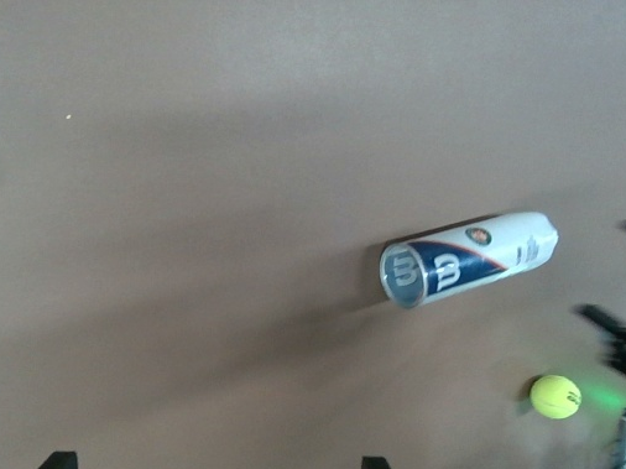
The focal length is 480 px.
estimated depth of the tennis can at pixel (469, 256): 52.7 cm
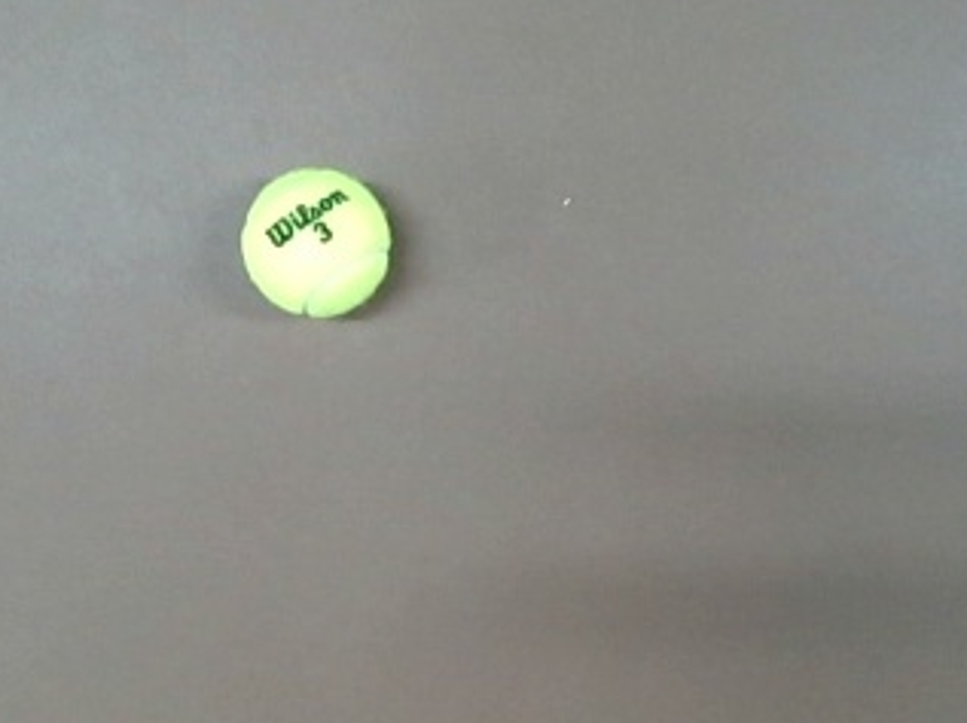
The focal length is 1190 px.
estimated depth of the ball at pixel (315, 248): 53.0 cm
